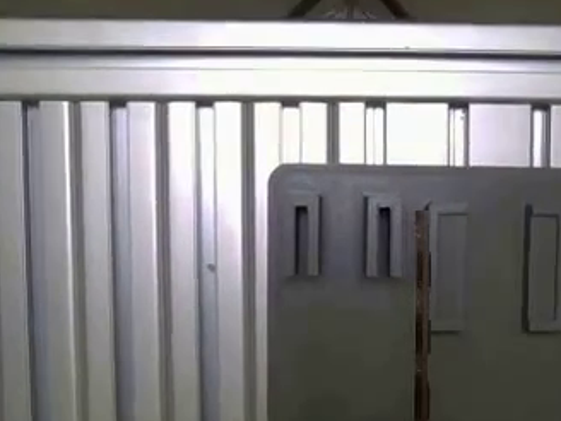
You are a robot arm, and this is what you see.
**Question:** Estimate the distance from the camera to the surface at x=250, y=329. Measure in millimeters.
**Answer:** 319

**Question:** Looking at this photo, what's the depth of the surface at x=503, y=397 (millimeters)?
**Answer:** 303

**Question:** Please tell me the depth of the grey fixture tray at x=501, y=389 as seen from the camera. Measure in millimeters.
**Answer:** 303

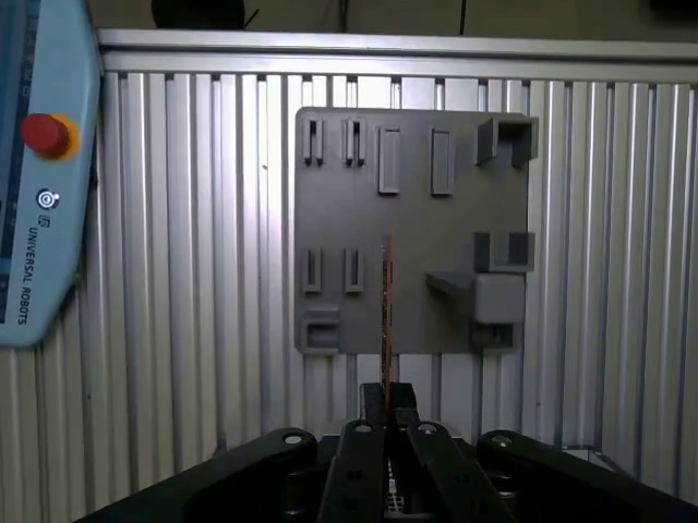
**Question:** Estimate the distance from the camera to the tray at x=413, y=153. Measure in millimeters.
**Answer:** 375

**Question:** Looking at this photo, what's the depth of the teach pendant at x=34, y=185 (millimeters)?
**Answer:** 338

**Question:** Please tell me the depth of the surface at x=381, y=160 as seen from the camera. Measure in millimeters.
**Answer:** 369

